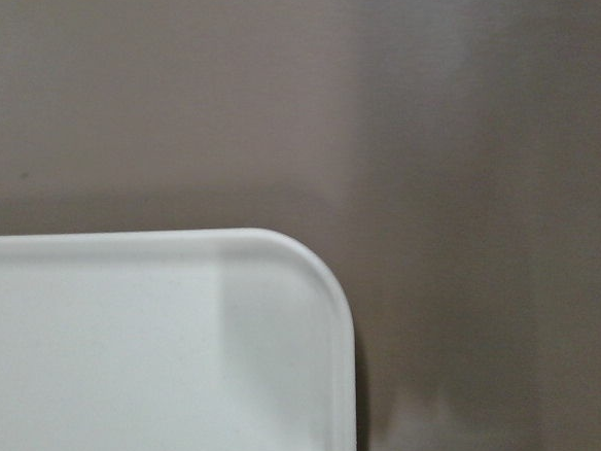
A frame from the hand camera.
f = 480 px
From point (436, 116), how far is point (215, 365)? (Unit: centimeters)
12.2 cm
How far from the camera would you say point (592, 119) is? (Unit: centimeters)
16.0 cm
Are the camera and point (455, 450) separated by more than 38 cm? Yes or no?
no
